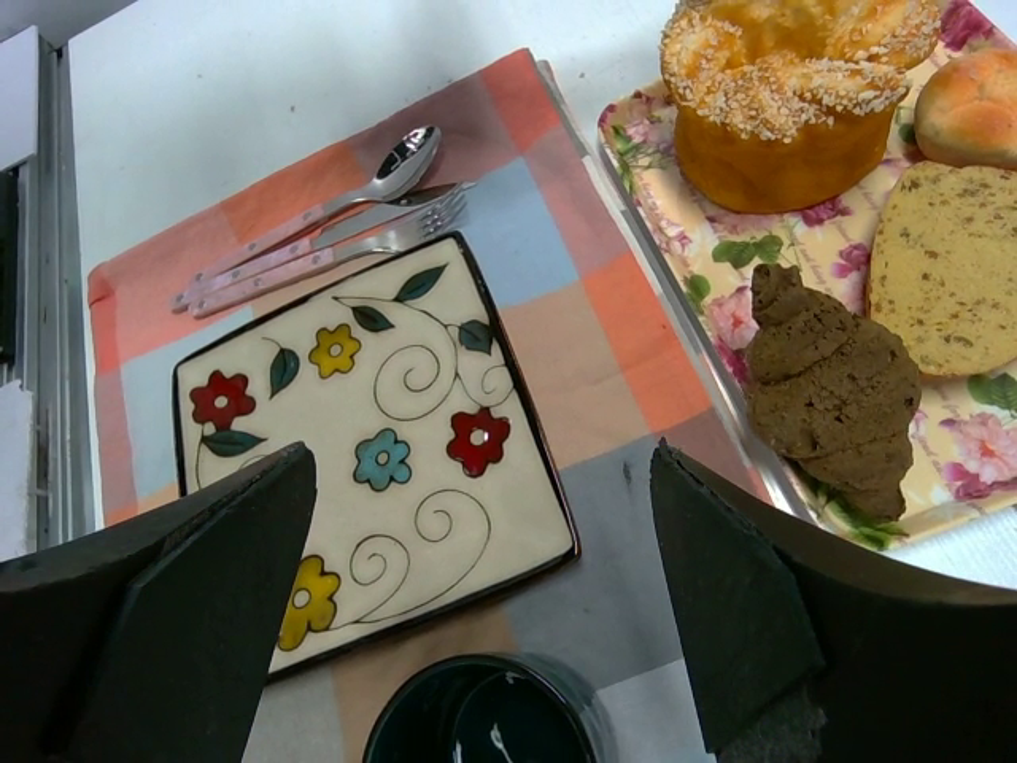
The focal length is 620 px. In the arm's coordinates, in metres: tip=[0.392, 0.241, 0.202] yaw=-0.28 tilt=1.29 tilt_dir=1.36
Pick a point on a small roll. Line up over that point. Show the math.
Small roll: at (965, 110)
Where the gripper would land: (577, 555)
Error right in the picture: about 0.201 m
Error up in the picture: about 0.202 m
Picture right, in the arm's axes = (cos(yaw), sin(yaw)) = (cos(-0.28), sin(-0.28)) = (0.961, -0.276)
Picture up, in the arm's axes = (-sin(yaw), cos(yaw)) = (0.276, 0.961)
Move = error right * picture right + error up * picture up = 0.201 * (0.961, -0.276) + 0.202 * (0.276, 0.961) = (0.249, 0.139) m
Goal = tip + move = (0.392, 0.241) + (0.249, 0.139) = (0.641, 0.380) m
Length of the move = sqrt(0.249^2 + 0.139^2) = 0.285 m
Lined up to begin with (within 0.02 m)? 0.285 >= 0.02, so no
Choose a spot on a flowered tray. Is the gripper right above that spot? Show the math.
Flowered tray: at (386, 369)
Where the gripper would land: (577, 555)
Error right in the picture: about -0.110 m
Error up in the picture: about 0.111 m
Picture right, in the arm's axes = (cos(yaw), sin(yaw)) = (cos(-0.28), sin(-0.28)) = (0.961, -0.276)
Picture up, in the arm's axes = (-sin(yaw), cos(yaw)) = (0.276, 0.961)
Move = error right * picture right + error up * picture up = -0.110 * (0.961, -0.276) + 0.111 * (0.276, 0.961) = (-0.075, 0.137) m
Goal = tip + move = (0.392, 0.241) + (-0.075, 0.137) = (0.317, 0.378) m
Length of the move = sqrt((-0.075)^2 + 0.137^2) = 0.156 m
Lined up (within 0.02 m)? 0.156 >= 0.02, so no
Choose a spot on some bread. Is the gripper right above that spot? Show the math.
Bread: at (944, 250)
Where the gripper would land: (577, 555)
Error right in the picture: about 0.181 m
Error up in the picture: about 0.132 m
Picture right, in the arm's axes = (cos(yaw), sin(yaw)) = (cos(-0.28), sin(-0.28)) = (0.961, -0.276)
Picture up, in the arm's axes = (-sin(yaw), cos(yaw)) = (0.276, 0.961)
Move = error right * picture right + error up * picture up = 0.181 * (0.961, -0.276) + 0.132 * (0.276, 0.961) = (0.210, 0.077) m
Goal = tip + move = (0.392, 0.241) + (0.210, 0.077) = (0.602, 0.318) m
Length of the move = sqrt(0.210^2 + 0.077^2) = 0.224 m
Lined up (within 0.02 m)? 0.224 >= 0.02, so no
